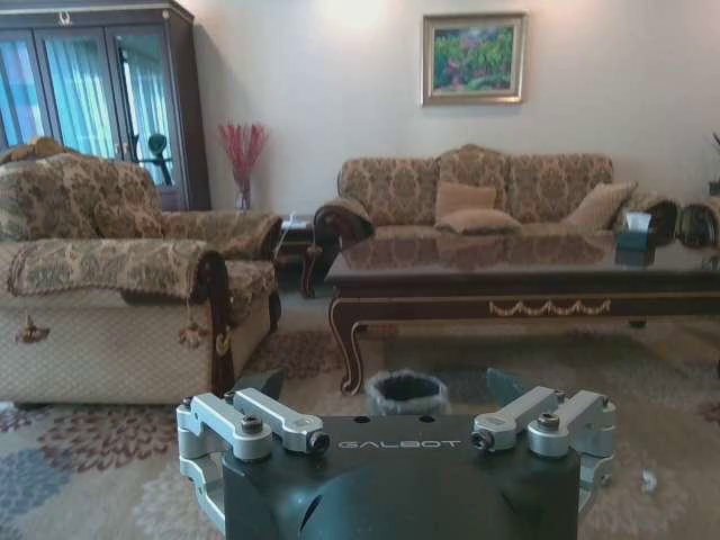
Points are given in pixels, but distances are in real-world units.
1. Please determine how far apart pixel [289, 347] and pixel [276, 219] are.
0.67 m
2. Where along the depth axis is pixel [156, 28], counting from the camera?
3.13 m
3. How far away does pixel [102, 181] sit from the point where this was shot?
1.97 m
